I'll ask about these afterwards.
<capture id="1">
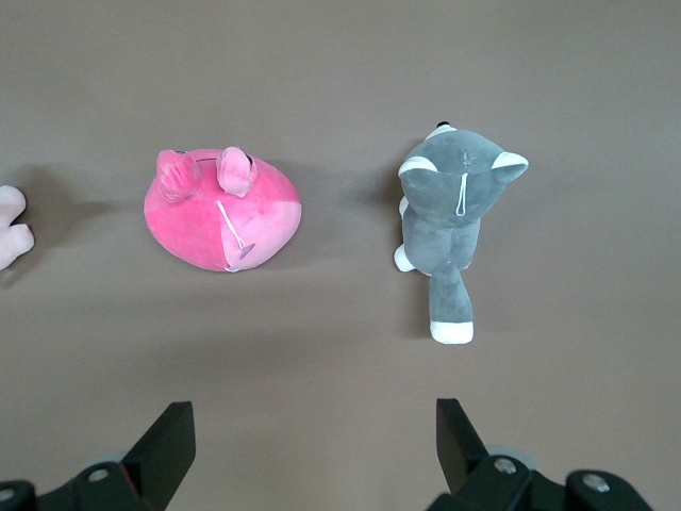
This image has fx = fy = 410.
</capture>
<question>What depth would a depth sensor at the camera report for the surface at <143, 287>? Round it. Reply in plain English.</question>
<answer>Roughly 60 centimetres.</answer>
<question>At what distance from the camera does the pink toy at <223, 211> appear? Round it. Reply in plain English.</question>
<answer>Approximately 45 centimetres.</answer>
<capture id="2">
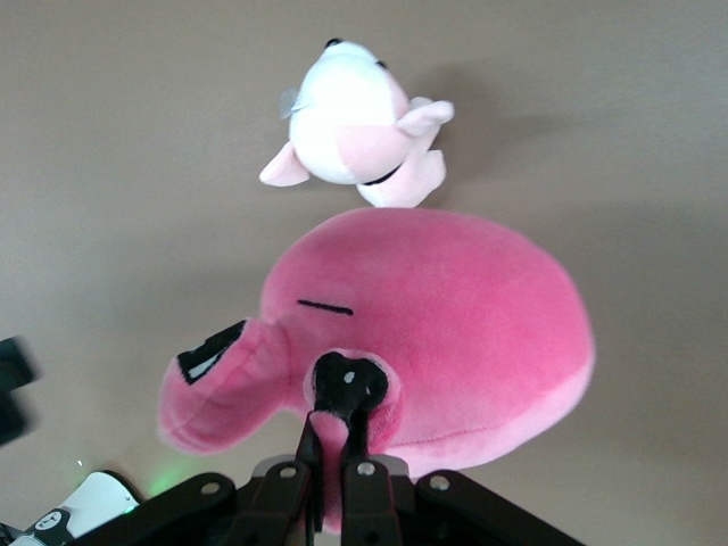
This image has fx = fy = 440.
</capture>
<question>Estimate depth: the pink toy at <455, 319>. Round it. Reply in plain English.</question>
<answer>20 centimetres from the camera.</answer>
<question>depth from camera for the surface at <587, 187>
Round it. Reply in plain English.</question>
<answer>Maybe 44 centimetres.</answer>
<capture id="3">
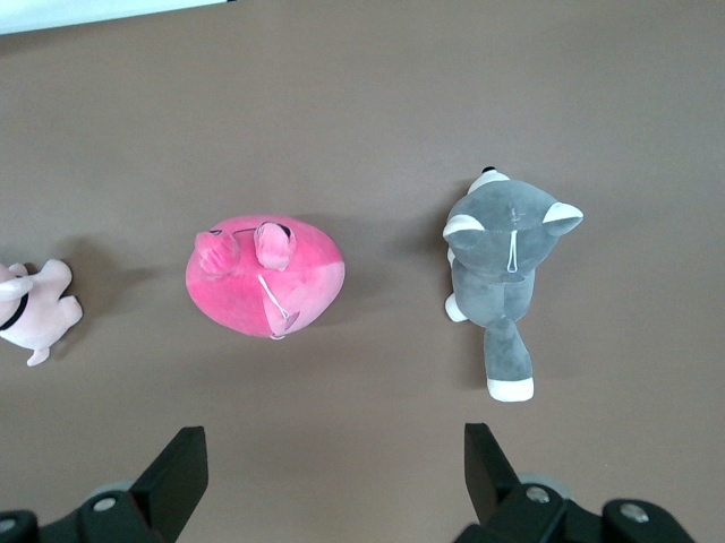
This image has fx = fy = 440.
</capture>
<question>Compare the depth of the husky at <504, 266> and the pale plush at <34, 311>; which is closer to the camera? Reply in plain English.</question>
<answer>The husky is the nearer one.</answer>
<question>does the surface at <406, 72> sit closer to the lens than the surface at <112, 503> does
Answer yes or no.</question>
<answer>no</answer>
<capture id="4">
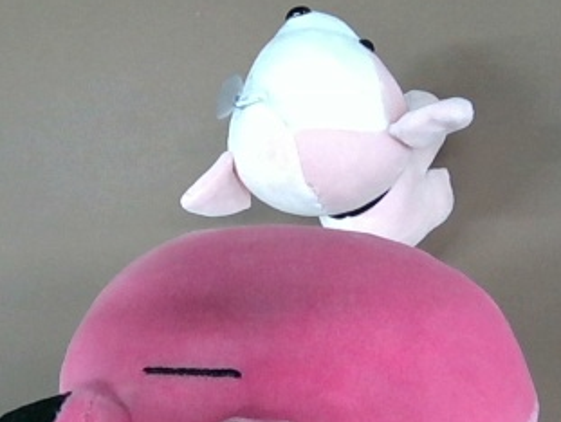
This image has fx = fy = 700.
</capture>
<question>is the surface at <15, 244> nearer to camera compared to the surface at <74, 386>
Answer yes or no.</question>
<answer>no</answer>
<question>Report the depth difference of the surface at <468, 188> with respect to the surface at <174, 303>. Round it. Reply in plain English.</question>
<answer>About 28 centimetres.</answer>
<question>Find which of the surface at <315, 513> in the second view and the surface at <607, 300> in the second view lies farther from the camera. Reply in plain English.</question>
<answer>The surface at <607, 300> in the second view is farther.</answer>
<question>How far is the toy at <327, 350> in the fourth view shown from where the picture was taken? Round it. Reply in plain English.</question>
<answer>The toy at <327, 350> in the fourth view shown sits about 21 centimetres away.</answer>
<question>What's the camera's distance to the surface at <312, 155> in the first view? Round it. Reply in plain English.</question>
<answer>I'd estimate 59 centimetres.</answer>
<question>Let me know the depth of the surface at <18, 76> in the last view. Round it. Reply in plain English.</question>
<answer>Looks like 66 centimetres.</answer>
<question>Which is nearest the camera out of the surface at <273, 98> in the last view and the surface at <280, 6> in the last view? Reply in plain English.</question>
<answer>That would be the surface at <273, 98> in the last view.</answer>
